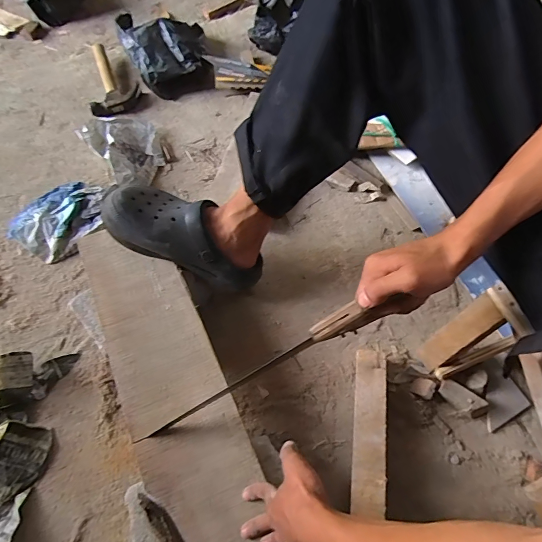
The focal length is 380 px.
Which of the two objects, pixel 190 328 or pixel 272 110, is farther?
pixel 190 328

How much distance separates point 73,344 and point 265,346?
12.99 inches

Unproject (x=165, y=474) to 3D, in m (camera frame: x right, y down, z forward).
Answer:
(-0.138, 0.267, 0.503)

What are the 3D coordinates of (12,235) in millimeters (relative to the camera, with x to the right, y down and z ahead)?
(-495, -67, 733)

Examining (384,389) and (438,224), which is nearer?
(384,389)

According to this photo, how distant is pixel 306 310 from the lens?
0.70m

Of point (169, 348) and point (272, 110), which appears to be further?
point (169, 348)

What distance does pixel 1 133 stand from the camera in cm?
87.2

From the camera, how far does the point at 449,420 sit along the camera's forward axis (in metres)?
0.61

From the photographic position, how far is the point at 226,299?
68.8 centimetres

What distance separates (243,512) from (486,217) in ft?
1.46

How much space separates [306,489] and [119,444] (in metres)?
0.35

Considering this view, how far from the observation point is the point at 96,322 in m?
0.61

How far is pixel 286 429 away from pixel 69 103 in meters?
0.89

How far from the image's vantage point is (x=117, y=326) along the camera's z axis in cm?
59.1

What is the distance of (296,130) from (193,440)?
17.05 inches

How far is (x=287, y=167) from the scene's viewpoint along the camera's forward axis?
51.8 cm

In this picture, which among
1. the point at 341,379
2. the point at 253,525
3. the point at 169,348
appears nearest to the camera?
the point at 253,525

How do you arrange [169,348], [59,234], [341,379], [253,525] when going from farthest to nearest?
[59,234]
[341,379]
[169,348]
[253,525]

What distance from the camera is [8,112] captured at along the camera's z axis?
2.953ft

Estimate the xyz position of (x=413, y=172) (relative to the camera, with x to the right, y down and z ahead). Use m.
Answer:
(0.305, -0.209, 0.818)

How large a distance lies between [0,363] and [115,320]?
0.635 feet

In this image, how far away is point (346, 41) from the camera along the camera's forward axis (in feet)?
1.33
